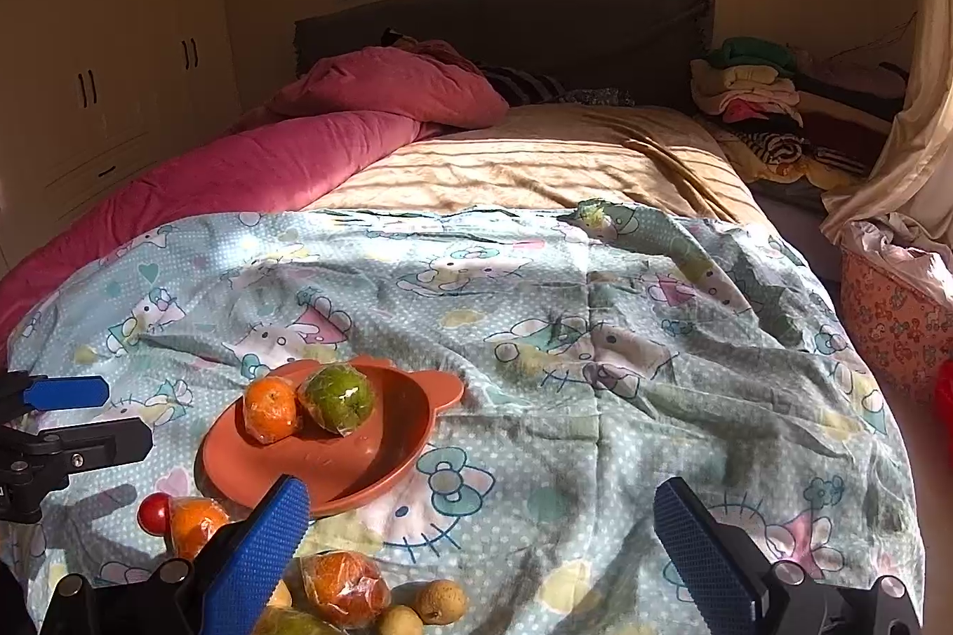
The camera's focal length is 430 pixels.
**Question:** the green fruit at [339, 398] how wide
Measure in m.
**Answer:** 0.042

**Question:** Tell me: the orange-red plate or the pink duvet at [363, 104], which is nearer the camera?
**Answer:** orange-red plate

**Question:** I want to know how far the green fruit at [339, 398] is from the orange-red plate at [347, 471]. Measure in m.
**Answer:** 0.044

